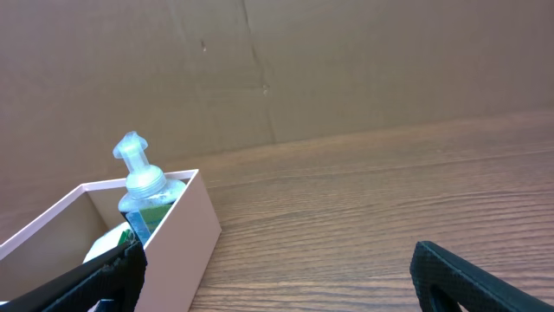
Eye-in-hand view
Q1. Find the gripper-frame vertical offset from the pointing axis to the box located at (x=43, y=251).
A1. down by 17.7 cm

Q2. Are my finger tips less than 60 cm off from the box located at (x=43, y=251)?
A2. yes

